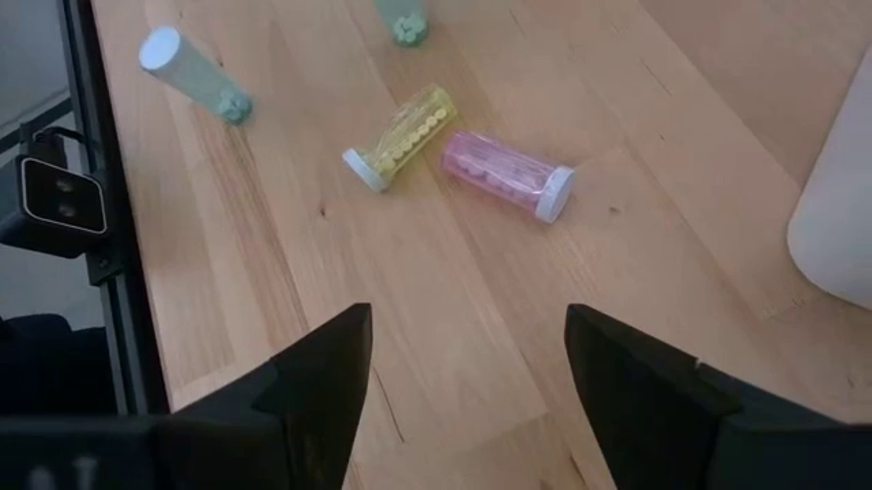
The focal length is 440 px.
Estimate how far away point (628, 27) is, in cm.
23.4
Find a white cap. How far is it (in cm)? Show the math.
Location: (559, 185)
Opposite edges: (544, 221), (565, 168)
Apparent span = √((565 − 544)² + (221 − 168)²) = 57 px
Physical span ≈ 2.6 cm
Distance = focal length × physical span / apparent span = 440 × 2.6 / 57 = 20.1 cm
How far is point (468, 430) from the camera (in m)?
0.201
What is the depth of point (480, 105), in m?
0.244
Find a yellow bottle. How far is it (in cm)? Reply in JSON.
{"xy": [428, 110], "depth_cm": 24.3}
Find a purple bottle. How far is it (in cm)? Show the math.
Location: (532, 183)
Opposite edges: (496, 194), (516, 152)
Apparent span = √((516 − 496)² + (194 − 152)²) = 47 px
Physical span ≈ 2.2 cm
Distance = focal length × physical span / apparent span = 440 × 2.2 / 47 = 20.6 cm
